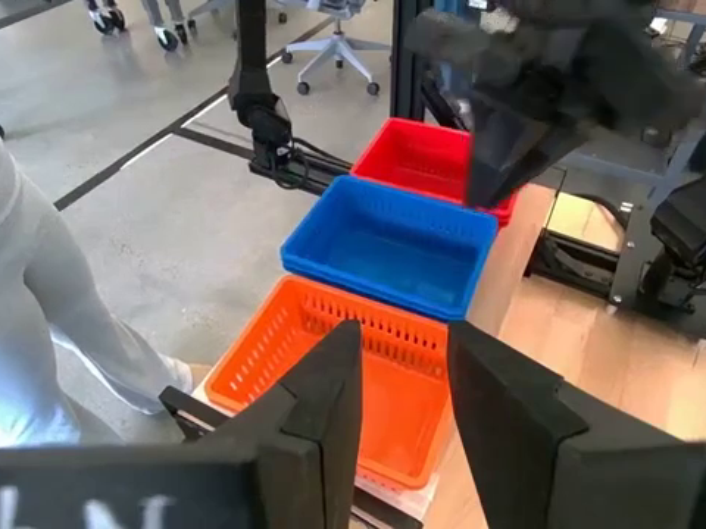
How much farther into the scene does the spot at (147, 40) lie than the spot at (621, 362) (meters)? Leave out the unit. 2.38
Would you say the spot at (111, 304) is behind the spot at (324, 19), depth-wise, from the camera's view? No.
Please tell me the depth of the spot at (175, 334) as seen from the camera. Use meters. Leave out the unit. 1.49
